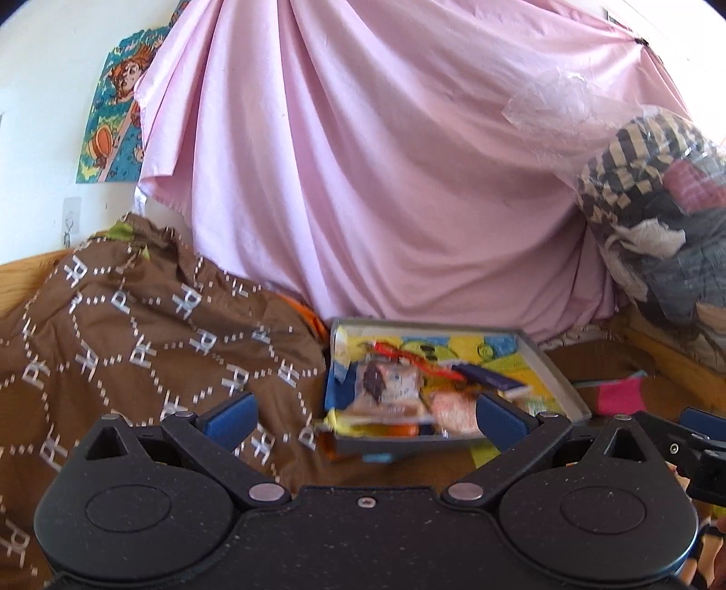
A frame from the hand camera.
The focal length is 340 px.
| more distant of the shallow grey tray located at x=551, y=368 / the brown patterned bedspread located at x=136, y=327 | The shallow grey tray. |
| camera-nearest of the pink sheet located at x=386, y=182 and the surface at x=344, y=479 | The surface at x=344, y=479. |
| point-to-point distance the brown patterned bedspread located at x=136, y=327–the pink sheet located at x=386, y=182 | 433 millimetres. |
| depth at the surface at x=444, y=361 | 533 millimetres. |
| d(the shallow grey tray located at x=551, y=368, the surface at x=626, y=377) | 132 millimetres. |
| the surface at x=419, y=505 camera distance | 57 millimetres. |
